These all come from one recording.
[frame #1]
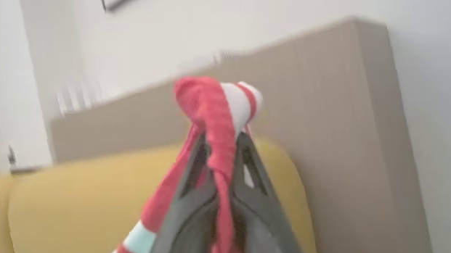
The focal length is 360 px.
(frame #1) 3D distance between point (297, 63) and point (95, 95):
1332mm
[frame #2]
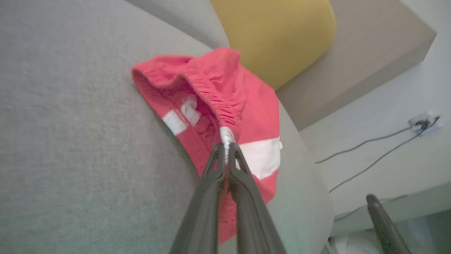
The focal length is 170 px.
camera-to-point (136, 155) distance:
136mm
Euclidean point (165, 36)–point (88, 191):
245mm
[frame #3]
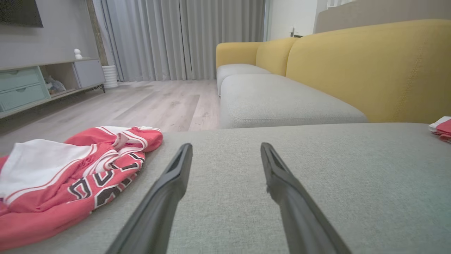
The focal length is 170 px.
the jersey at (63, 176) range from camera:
249mm
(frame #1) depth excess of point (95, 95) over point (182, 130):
732mm
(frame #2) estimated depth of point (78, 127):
115mm
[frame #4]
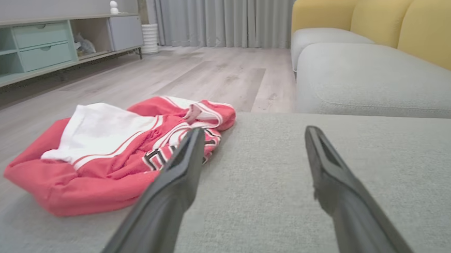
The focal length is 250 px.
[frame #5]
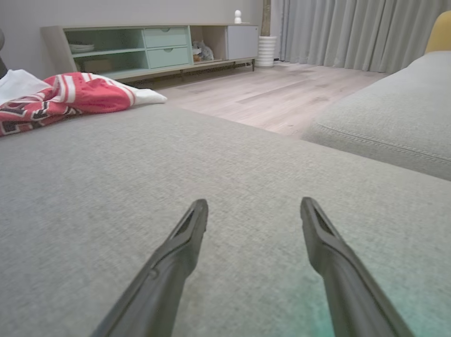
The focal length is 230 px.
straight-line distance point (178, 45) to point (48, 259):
2337mm
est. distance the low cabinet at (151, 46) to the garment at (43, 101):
1903mm
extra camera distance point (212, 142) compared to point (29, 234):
107mm
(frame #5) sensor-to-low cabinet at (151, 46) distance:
1992mm
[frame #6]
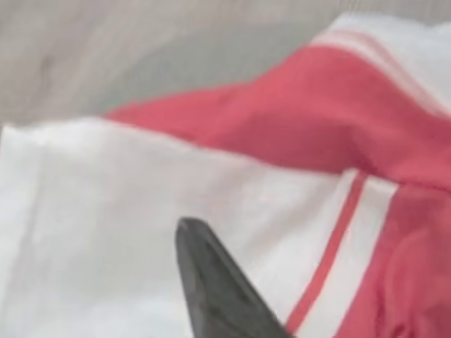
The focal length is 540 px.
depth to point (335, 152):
199mm
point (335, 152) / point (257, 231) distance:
38mm
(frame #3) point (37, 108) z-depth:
1883mm
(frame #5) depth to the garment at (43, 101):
343mm
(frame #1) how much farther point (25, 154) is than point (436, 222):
965mm
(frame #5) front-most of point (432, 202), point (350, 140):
point (432, 202)
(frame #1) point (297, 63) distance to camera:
856mm
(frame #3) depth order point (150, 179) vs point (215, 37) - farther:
point (215, 37)
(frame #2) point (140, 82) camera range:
165mm
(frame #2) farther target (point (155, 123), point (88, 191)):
point (155, 123)
